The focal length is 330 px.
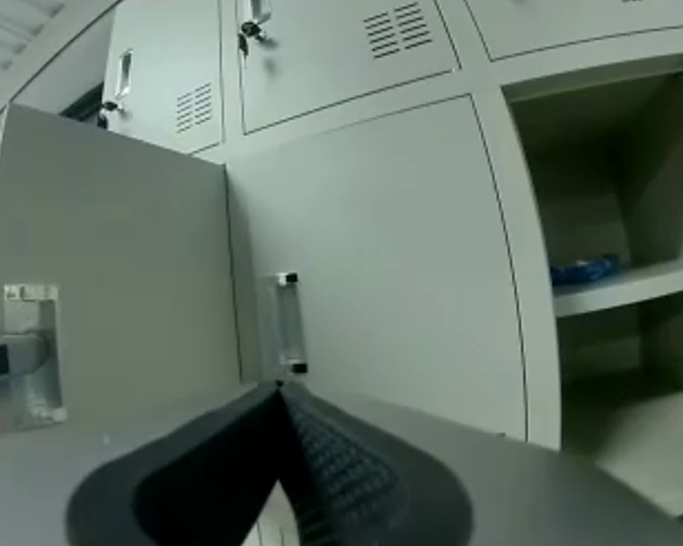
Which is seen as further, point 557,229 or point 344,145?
point 557,229

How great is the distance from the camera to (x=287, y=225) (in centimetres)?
35.8

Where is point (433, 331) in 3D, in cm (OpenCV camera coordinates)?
(8.5, 5.5, 31.4)

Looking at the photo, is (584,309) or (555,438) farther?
(584,309)

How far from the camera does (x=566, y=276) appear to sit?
0.438 metres

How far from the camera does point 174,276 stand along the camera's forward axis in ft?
0.991

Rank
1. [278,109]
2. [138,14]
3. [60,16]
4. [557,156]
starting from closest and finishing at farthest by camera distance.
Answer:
[278,109] → [138,14] → [557,156] → [60,16]

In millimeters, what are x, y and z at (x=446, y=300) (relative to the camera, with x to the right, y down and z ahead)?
(97, 26, 311)

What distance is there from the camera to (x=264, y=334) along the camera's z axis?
0.366 meters

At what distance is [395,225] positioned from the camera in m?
0.324

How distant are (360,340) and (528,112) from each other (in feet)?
1.025

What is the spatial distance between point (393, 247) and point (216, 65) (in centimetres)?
35.5

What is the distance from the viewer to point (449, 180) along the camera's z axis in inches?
12.15

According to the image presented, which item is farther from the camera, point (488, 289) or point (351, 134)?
point (351, 134)

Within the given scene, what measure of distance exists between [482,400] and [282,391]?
10.08 inches

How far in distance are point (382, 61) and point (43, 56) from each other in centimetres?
232.5

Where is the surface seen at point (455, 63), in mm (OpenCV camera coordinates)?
(125, -210, 302)

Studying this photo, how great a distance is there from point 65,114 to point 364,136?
2.680 metres

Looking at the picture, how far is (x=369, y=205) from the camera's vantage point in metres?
0.332

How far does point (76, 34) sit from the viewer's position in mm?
1177

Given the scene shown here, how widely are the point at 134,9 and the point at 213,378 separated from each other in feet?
2.315

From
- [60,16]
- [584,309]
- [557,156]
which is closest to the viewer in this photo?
[584,309]

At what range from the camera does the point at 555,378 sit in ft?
0.926
